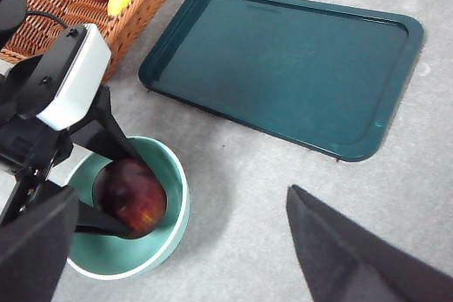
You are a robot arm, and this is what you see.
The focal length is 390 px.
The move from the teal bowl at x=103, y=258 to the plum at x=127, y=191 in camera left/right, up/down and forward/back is 22 mm to the right, 59 mm up and 24 mm back.
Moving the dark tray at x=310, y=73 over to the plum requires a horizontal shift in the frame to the left.
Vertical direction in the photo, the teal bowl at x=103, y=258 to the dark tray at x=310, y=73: up.
